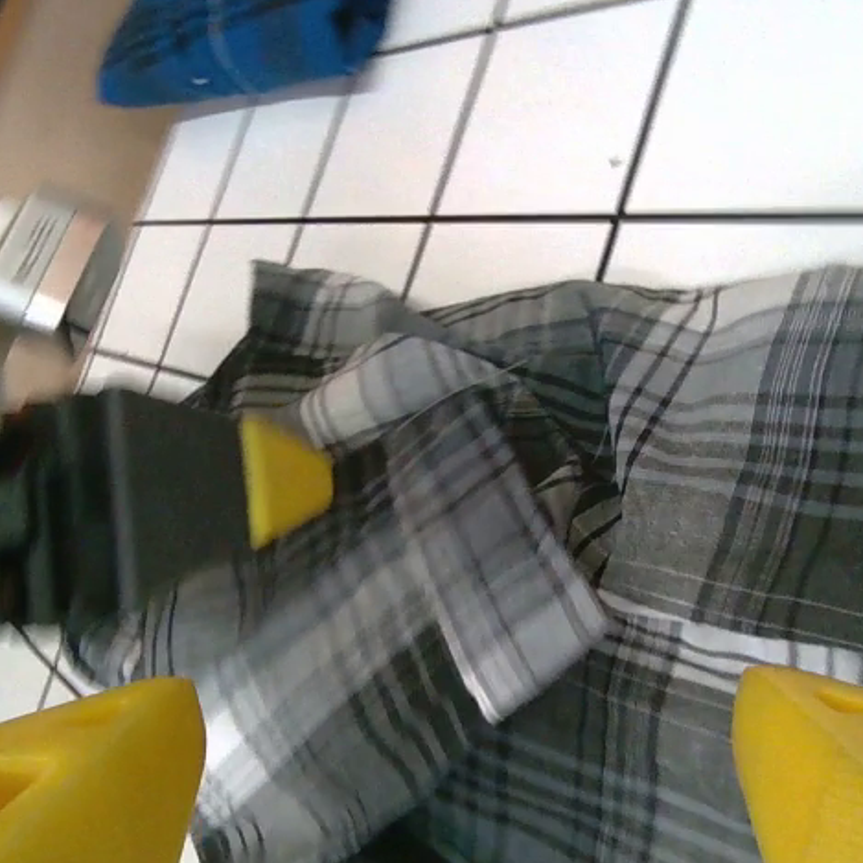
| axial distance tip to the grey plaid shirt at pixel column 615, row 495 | 4.6 in. |
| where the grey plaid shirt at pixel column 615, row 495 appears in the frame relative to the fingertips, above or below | Above. |
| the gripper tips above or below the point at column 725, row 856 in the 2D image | Above. |
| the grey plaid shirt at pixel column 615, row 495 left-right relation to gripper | Right. |
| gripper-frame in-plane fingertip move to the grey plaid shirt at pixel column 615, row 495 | 1.8 in right, then 1.4 in down. |
